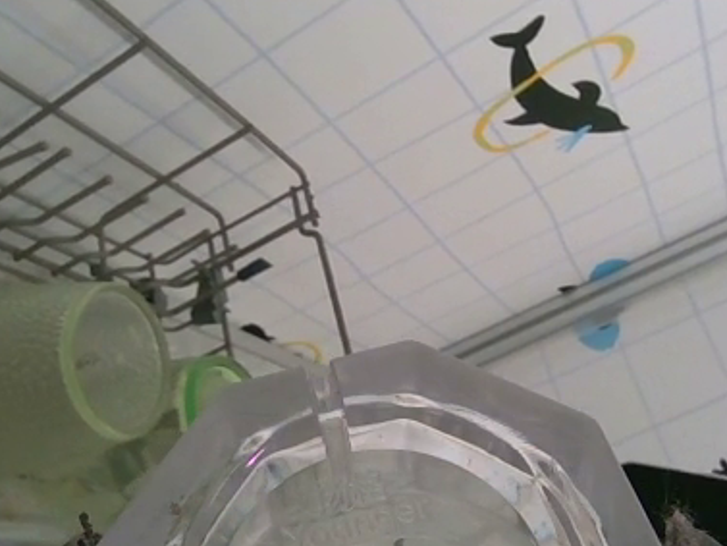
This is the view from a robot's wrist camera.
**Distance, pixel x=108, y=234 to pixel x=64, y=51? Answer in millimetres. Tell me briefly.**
About 157 mm, straight-line.

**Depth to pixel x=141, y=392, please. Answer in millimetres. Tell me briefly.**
The depth is 282 mm.

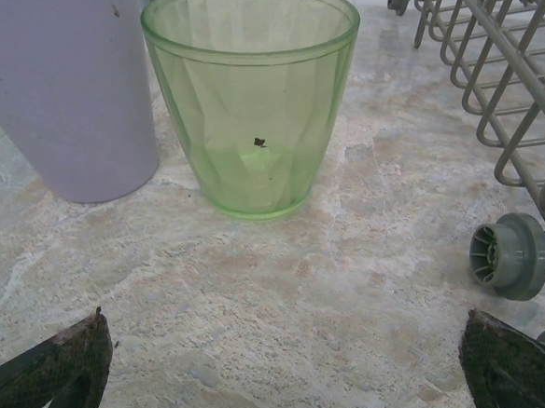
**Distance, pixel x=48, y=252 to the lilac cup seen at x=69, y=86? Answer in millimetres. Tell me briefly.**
About 79 mm, straight-line.

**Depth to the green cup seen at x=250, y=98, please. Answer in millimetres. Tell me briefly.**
The depth is 128 mm.

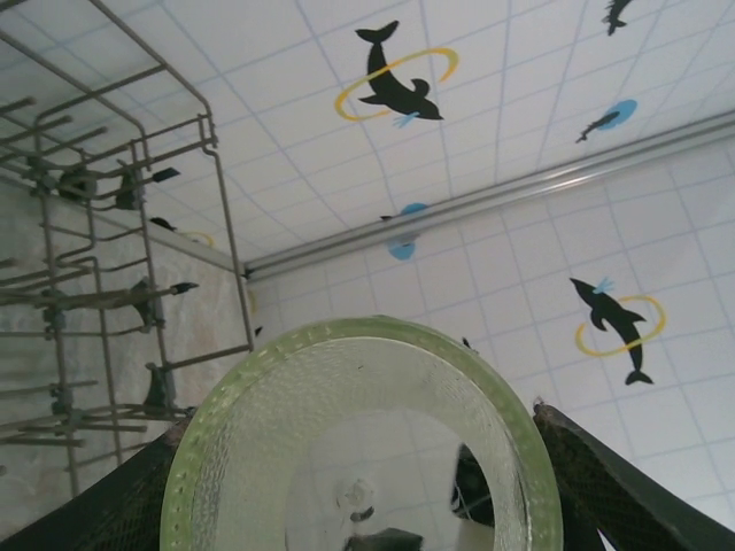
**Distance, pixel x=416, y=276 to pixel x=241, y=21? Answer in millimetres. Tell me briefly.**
About 513 mm, straight-line.

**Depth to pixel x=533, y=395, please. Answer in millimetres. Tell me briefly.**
The depth is 698 mm.

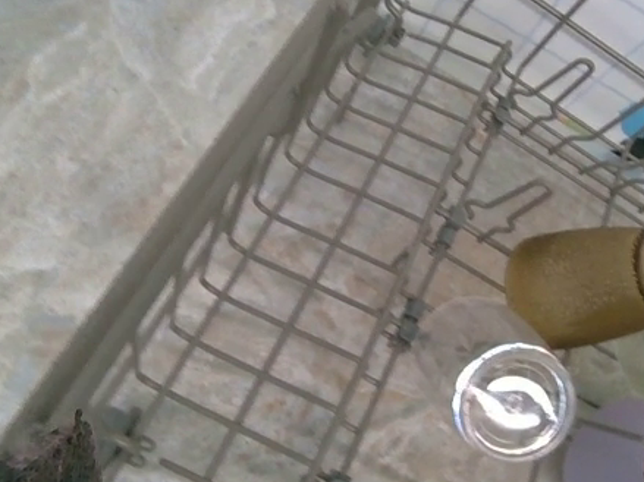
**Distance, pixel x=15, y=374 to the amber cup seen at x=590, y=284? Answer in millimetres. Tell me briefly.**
About 308 mm, straight-line.

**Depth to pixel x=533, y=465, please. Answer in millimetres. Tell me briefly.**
The depth is 365 mm.

